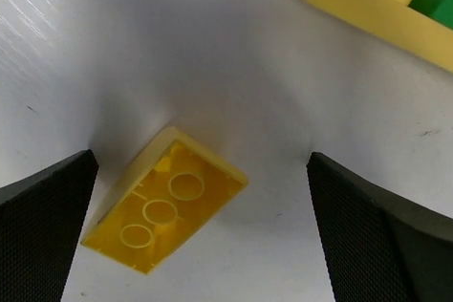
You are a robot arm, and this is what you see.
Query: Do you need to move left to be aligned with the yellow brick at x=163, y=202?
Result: yes
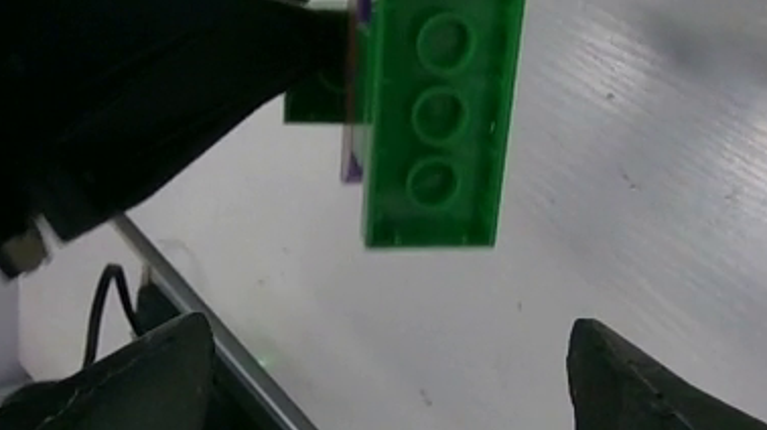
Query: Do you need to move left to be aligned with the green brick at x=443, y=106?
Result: no
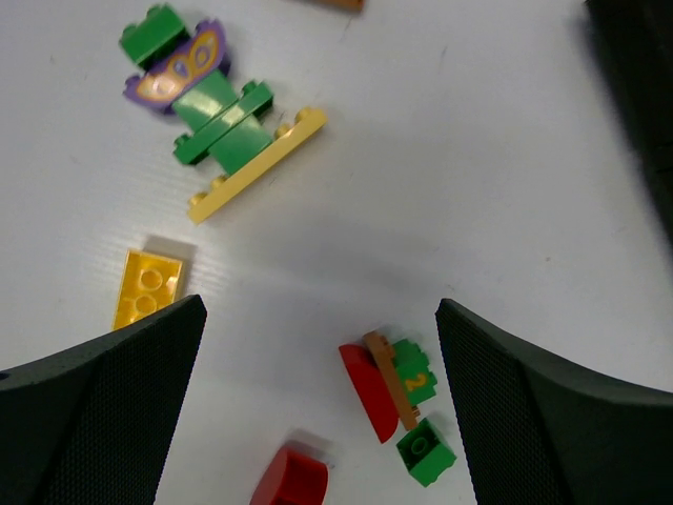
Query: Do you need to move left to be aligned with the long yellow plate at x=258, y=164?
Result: yes
